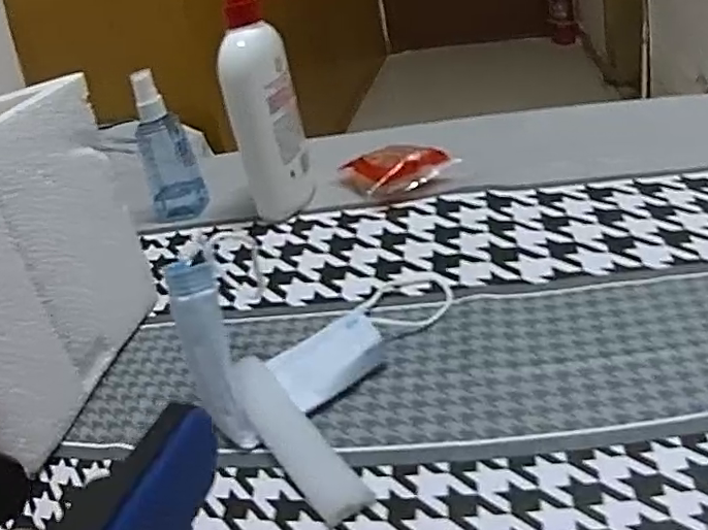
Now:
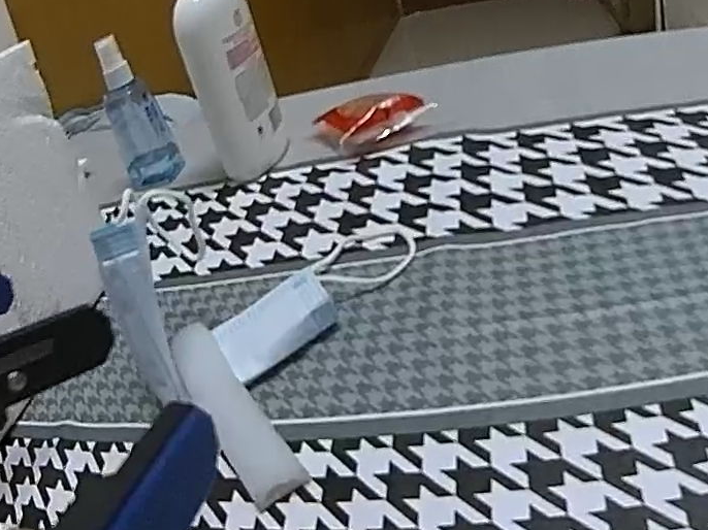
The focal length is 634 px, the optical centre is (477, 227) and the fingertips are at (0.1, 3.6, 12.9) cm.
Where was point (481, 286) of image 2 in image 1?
[516, 332]
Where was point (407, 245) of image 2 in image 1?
[443, 293]
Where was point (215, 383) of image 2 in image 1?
[276, 412]
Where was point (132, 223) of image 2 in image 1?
[210, 265]
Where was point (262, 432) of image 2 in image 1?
[327, 458]
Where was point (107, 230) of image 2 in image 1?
[184, 268]
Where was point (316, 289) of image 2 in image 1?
[368, 330]
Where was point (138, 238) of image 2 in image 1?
[212, 278]
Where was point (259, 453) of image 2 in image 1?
[325, 477]
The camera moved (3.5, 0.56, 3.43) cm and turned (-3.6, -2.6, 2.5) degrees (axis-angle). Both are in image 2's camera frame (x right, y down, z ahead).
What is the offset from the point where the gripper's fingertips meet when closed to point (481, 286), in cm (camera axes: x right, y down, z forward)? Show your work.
In image 1: (516, 332)
Lens distortion: small
Without the rotation = (516, 332) rotated by (3.6, 2.6, -2.5) degrees = (548, 289)
Shift in x = 548 - 481 = 67 px
Pixels from centre = 548 - 477 = 71 px
Depth = (focal length * move right - pixels from centre * move ahead) / shift = (634 * 3.5 - 71 * 3.43) / 67 = (2219 - 243.53) / 67 = 1975.47 / 67 = 29.5 cm
Right of the camera = (x - centre x) * depth / focal length = (481 - 477) * 29.5 / 634 = 0.2 cm
Down from the camera = (y - centre y) * depth / focal length = (286 - 227) * 29.5 / 634 = 2.7 cm
Offset = (right, down, depth) - fingertips = (0.2, 2.7, 29.5) - (0.1, 3.6, 12.9) = (0.1, -0.9, 16.6) cm
Is that point where the fingertips would close? no
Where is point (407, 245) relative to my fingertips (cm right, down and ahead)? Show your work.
In image 1: (443, 293)
Lens distortion: small
Without the rotation = (443, 293) rotated by (3.6, 2.6, -2.5) degrees = (474, 254)
Shift in x = 474 - 407 = 67 px
Pixels from centre = 474 - 477 = -3 px
Depth = (focal length * move right - pixels from centre * move ahead) / shift = (634 * 3.5 - (-3) * 3.43) / 67 = (2219 - (-10.29)) / 67 = 2229.29 / 67 = 33.3 cm
Right of the camera = (x - centre x) * depth / focal length = (407 - 477) * 33.3 / 634 = -3.7 cm
Down from the camera = (y - centre y) * depth / focal length = (245 - 227) * 33.3 / 634 = 0.9 cm
Offset = (right, down, depth) - fingertips = (-3.7, 0.9, 33.3) - (0.1, 3.6, 12.9) = (-3.8, -2.7, 20.4) cm
Is that point where the fingertips would close? no
